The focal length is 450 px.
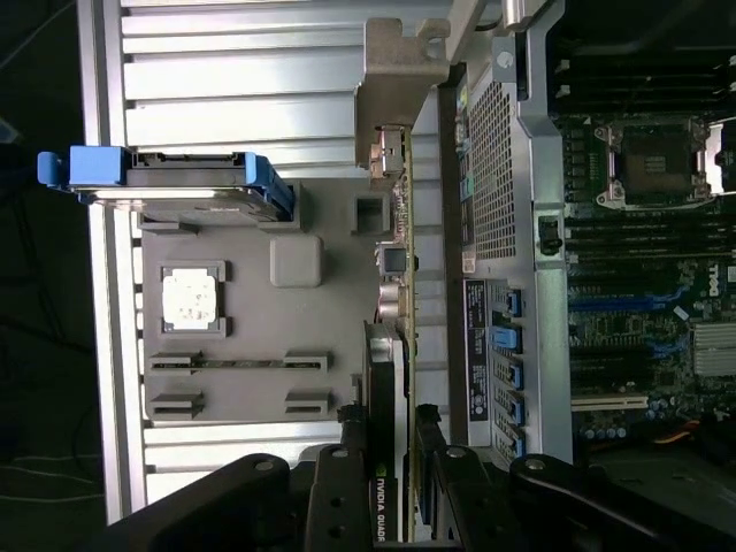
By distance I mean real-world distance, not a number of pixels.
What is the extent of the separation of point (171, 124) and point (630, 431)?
0.47 m

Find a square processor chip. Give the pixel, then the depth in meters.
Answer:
(190, 297), 0.373 meters

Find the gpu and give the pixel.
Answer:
[400, 247]

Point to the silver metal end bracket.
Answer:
(397, 70)

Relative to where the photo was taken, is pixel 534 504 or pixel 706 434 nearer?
pixel 534 504

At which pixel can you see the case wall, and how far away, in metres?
(496, 173), 0.283 metres

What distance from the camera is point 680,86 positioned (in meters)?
0.38

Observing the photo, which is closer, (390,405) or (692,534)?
(692,534)

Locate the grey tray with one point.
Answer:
[321,345]

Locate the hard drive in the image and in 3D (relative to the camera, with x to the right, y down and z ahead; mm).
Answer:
(173, 177), at (-103, -55, 240)

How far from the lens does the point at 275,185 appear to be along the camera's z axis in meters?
0.28

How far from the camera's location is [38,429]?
4.076ft

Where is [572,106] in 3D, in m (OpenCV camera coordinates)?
(0.171, -0.146, 0.375)

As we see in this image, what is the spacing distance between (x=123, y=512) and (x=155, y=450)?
6.3 cm

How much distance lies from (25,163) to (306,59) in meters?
1.23

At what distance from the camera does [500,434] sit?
0.34m

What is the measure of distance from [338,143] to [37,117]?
1263mm

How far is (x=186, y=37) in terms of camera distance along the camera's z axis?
391mm

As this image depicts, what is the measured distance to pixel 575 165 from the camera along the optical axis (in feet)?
1.23

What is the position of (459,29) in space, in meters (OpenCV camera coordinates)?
(0.062, -0.169, 0.300)

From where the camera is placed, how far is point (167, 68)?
0.39 metres

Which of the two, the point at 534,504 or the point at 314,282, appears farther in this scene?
the point at 314,282

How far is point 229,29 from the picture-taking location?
39.1 cm
